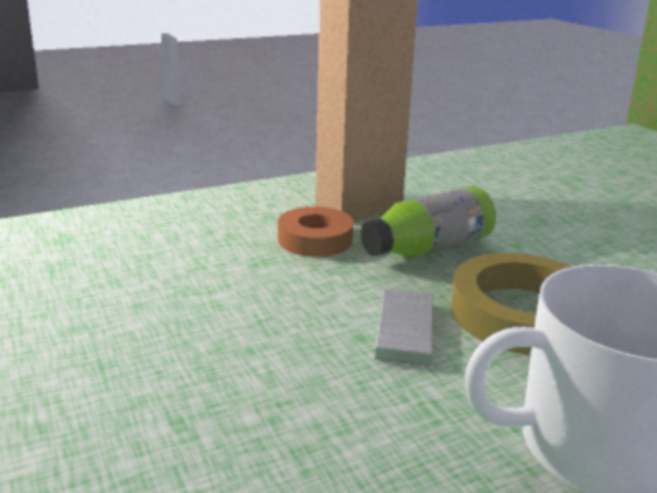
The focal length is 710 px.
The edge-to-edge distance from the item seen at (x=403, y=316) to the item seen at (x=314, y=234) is 0.083 m.
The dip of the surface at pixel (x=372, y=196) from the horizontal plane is 90 deg.
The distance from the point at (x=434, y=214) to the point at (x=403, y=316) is 0.120 m.
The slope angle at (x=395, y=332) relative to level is 0 deg.
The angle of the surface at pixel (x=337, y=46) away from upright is 0 deg.
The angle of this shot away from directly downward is 64 deg.
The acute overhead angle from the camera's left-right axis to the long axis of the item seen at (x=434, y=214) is 32 deg.
